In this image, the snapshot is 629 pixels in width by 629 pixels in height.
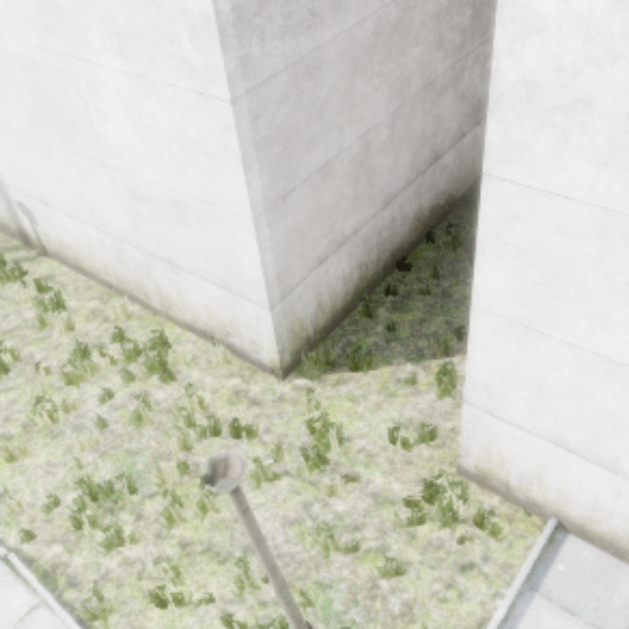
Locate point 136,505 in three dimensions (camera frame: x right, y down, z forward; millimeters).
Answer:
(-2080, 2230, 7978)

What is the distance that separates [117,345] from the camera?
32.8 ft

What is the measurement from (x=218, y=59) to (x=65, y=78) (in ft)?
9.03

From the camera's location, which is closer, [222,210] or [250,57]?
[250,57]

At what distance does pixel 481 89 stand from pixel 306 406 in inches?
229

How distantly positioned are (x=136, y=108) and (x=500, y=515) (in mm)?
5949

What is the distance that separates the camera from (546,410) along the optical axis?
6.35m

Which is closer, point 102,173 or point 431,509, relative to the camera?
point 431,509

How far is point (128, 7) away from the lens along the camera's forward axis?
6659 millimetres

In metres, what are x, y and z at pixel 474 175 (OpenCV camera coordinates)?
(2.73, -2.36, 11.84)

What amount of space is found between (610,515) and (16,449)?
269 inches

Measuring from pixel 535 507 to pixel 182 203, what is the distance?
5.23 meters

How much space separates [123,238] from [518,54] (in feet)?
21.3

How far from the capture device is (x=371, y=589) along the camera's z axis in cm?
698

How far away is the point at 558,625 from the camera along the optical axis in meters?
6.55

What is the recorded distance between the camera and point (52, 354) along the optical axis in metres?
10.0

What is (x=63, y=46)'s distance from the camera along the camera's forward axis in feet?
25.4

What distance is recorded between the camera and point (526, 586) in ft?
22.5

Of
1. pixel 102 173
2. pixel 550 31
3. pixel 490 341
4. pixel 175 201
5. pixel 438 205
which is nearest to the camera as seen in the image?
pixel 550 31

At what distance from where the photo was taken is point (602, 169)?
4.63m

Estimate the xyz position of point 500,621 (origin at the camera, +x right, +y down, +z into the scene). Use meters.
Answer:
(1.77, 2.92, 6.50)

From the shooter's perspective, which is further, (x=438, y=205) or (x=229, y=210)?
(x=438, y=205)

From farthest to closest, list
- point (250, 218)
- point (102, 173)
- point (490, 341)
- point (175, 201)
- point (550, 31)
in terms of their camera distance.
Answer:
point (102, 173), point (175, 201), point (250, 218), point (490, 341), point (550, 31)
